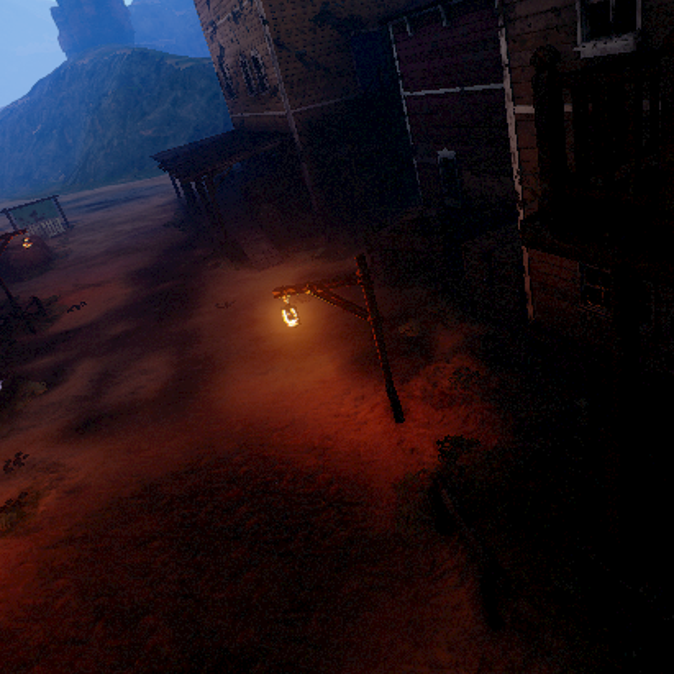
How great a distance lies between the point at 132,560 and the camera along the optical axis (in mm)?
8853

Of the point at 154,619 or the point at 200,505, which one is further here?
the point at 200,505

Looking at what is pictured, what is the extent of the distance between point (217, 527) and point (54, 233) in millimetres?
33941

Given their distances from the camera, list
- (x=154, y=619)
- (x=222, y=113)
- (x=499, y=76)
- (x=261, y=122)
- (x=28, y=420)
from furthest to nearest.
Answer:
(x=222, y=113) → (x=261, y=122) → (x=28, y=420) → (x=499, y=76) → (x=154, y=619)

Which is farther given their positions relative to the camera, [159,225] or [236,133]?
[159,225]

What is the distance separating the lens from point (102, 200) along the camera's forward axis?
4757 cm

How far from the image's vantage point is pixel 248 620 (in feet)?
23.9

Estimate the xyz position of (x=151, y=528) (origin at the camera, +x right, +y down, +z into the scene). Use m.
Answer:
(-3.01, 3.16, 9.38)

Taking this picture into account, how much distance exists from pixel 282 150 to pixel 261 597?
19388 millimetres

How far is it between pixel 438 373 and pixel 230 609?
5794 mm

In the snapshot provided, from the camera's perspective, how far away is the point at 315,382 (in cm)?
1205

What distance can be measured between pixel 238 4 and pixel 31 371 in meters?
15.5

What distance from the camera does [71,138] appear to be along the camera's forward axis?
70677mm

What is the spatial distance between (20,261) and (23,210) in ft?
33.4

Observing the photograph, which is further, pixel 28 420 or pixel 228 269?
pixel 228 269

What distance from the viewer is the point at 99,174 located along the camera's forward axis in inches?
2434

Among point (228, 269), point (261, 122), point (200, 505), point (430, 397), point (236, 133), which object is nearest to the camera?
point (200, 505)

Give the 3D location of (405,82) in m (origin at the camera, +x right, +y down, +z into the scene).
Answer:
(2.14, -7.83, 15.60)

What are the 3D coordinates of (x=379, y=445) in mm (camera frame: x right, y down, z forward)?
(812, 1940, 9584)

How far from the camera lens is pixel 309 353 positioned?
43.9 ft

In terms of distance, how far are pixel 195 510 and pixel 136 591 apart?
58.1 inches

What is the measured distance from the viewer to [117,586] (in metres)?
8.49

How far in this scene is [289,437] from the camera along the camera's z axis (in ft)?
34.6
